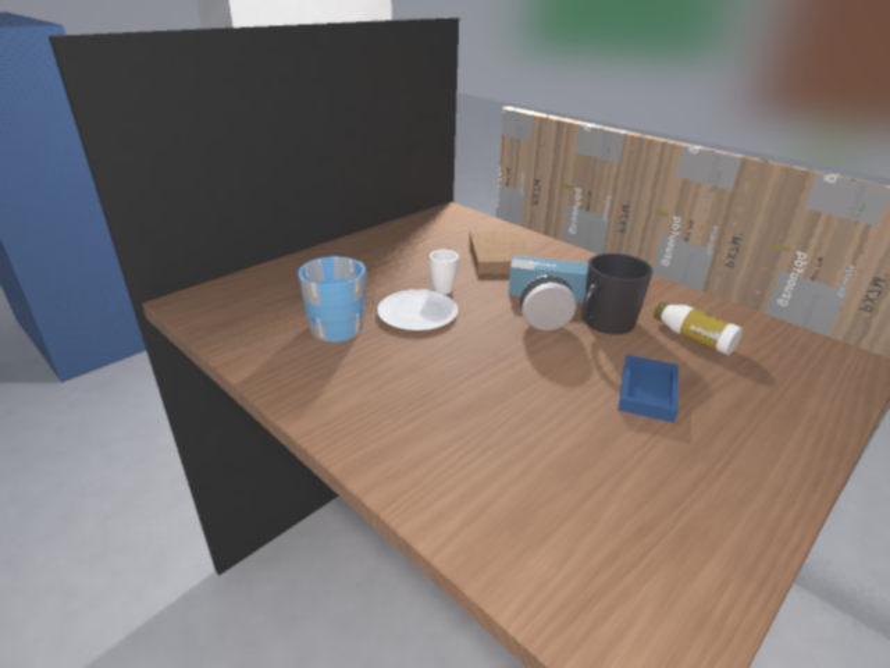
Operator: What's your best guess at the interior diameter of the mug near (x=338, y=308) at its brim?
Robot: 8.9 centimeters
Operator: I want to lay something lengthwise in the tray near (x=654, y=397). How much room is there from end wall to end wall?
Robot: 9.1 centimeters
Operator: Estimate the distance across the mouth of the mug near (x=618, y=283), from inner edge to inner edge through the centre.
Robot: 8.7 centimeters
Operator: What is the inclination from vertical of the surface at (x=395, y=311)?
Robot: 88°
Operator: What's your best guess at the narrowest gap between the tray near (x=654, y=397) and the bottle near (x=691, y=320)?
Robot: 9.3 centimeters
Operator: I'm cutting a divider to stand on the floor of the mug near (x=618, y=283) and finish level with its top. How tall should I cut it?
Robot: 9.7 centimeters
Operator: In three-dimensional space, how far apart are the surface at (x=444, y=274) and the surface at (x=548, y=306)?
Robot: 19.6 centimeters
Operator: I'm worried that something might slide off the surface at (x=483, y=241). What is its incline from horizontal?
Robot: 0°
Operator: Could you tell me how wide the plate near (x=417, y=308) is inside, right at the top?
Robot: 12.6 centimeters
